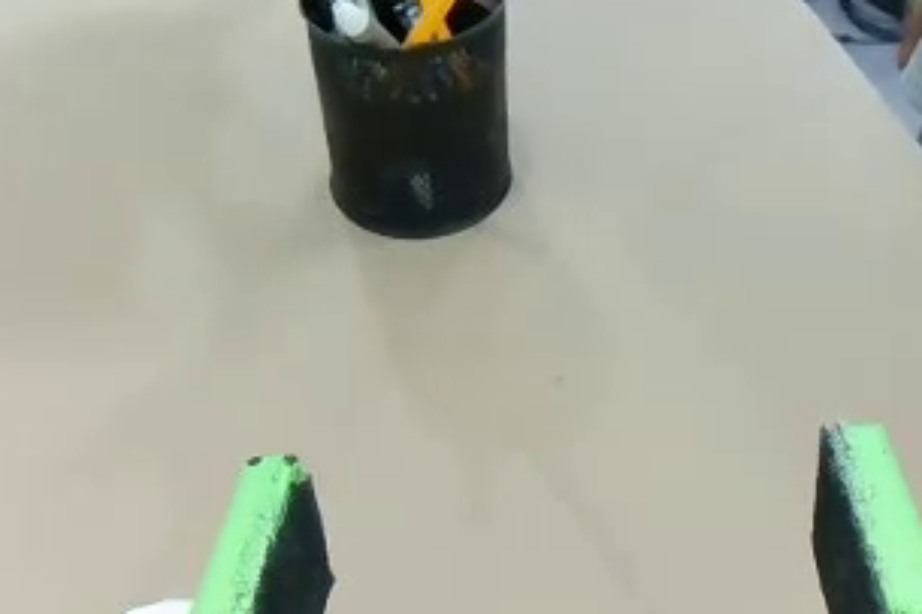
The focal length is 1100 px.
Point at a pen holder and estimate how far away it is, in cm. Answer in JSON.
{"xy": [412, 113], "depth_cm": 40.5}
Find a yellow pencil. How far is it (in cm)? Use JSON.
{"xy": [433, 28], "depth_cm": 39.6}
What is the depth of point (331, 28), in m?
0.412
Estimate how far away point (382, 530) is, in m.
0.357
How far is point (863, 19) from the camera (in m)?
2.111
